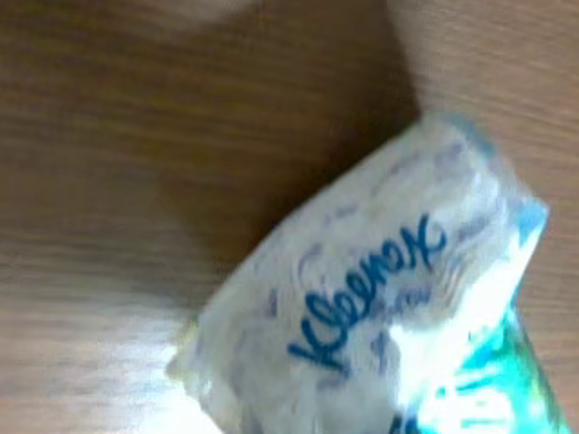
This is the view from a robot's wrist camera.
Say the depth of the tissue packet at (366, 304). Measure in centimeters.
7.4 centimeters.
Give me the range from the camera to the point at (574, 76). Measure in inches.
4.0 inches.
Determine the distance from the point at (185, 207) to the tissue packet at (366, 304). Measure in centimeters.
3.2 centimeters.
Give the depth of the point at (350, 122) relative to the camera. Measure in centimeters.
9.2 centimeters.
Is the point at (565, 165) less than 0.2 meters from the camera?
Yes.
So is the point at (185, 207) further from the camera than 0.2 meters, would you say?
No.
